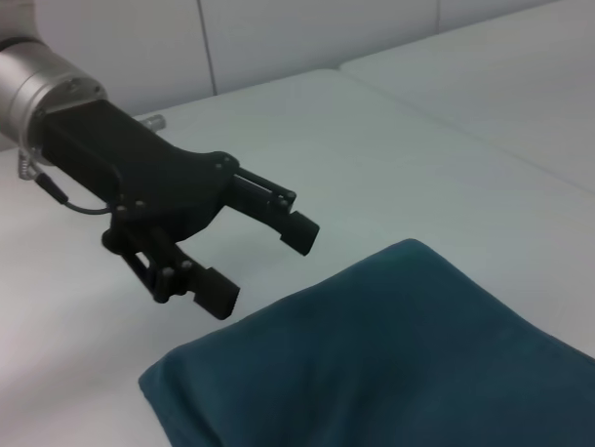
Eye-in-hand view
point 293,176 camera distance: 0.606 m
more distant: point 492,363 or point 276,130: point 276,130
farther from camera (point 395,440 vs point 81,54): point 81,54
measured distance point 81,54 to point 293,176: 0.335 m
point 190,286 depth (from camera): 0.311 m
